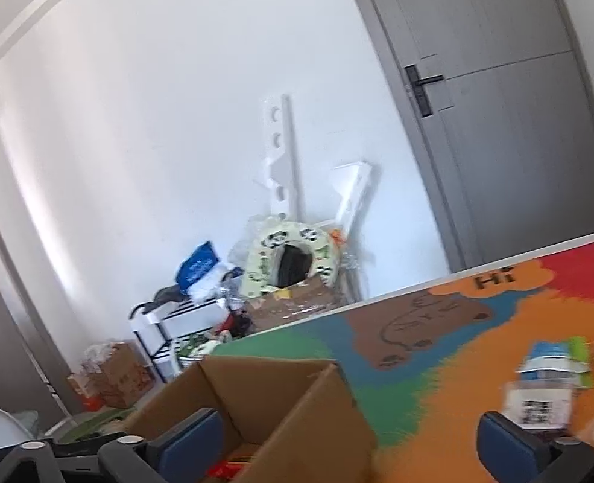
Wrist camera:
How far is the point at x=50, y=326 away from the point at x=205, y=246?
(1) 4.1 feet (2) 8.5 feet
1
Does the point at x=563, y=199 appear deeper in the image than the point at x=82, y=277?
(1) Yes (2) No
2
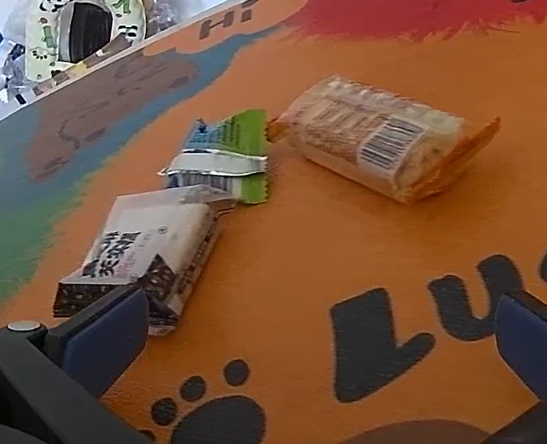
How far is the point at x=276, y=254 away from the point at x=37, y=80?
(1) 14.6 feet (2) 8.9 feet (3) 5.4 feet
3
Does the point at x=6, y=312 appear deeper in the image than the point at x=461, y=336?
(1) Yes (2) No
1
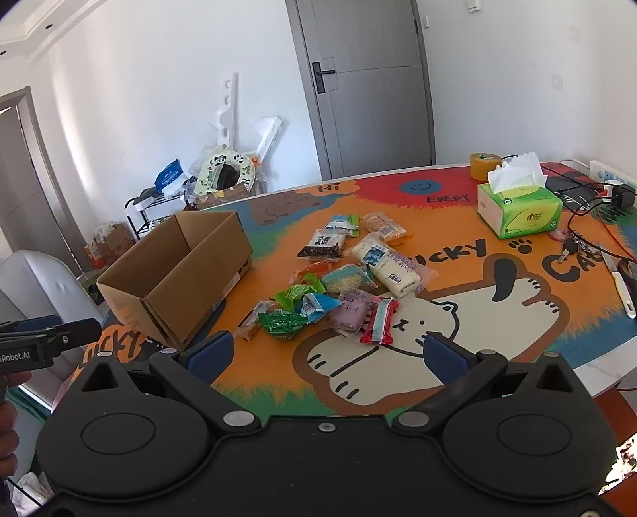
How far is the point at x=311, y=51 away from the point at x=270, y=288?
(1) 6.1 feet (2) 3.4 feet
1
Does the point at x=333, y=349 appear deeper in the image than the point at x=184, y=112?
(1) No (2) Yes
1
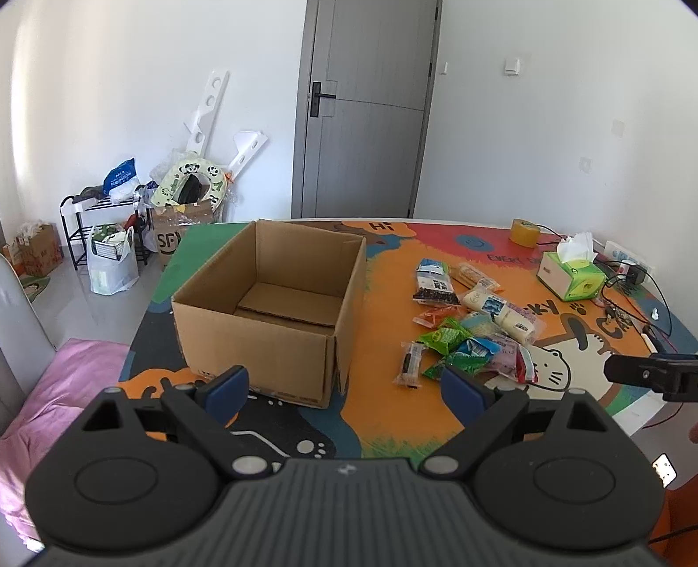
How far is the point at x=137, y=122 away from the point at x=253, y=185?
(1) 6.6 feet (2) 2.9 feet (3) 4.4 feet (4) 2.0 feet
2
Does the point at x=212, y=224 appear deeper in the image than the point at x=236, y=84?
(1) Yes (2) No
2
